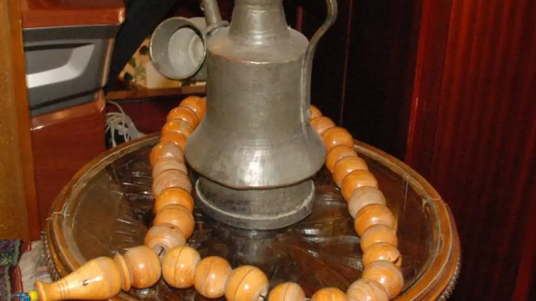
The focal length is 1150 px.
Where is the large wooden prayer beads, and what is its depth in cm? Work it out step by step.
Location: (246, 278)
Edges: (30, 292), (395, 240)
Size in the image = √((395 - 30)² + (292 - 240)²) = 369 px
Real size ≈ 43.2 cm
Depth = focal length · real size / size in the image = 1150 · 43.2 / 369 = 134.6 cm
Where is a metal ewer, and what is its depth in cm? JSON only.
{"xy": [250, 89], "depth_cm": 139.7}
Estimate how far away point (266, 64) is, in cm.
138.1
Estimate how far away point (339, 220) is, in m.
1.503
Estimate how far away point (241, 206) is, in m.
1.465
